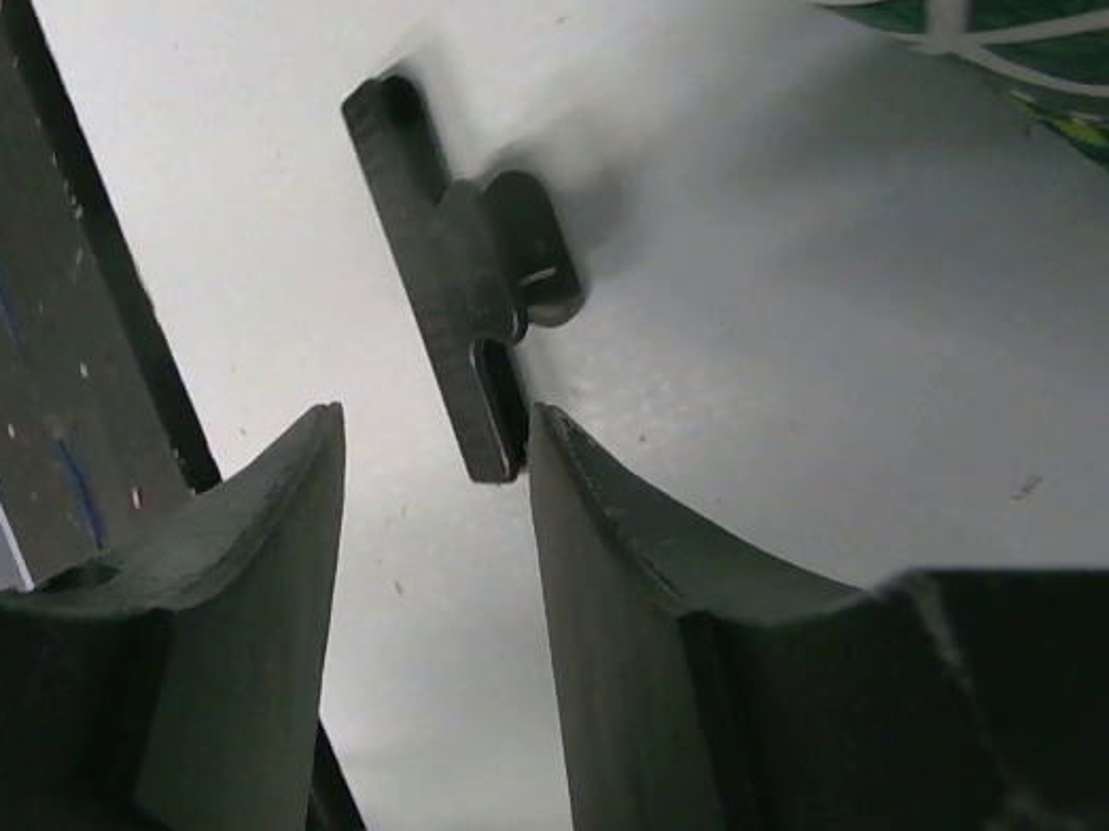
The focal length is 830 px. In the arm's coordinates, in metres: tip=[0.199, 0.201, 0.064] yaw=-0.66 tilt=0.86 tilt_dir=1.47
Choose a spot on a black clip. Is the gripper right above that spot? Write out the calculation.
Black clip: at (482, 257)
Going straight down, the gripper lands at: (559, 361)
Error right in the image ≈ -0.010 m
Error up in the image ≈ 0.025 m
Image right, in the arm's axes = (cos(yaw), sin(yaw)) = (cos(-0.66), sin(-0.66)) = (0.790, -0.613)
Image up, in the arm's axes = (-sin(yaw), cos(yaw)) = (0.613, 0.790)
Move = error right × image right + error up × image up = -0.010 × (0.790, -0.613) + 0.025 × (0.613, 0.790) = (0.007, 0.026) m
Target = tip + move = (0.199, 0.201) + (0.007, 0.026) = (0.206, 0.227) m
Length of the move = √(0.007² + 0.026²) = 0.027 m
Lined up (within 0.02 m)? 0.027 ≥ 0.02, so no
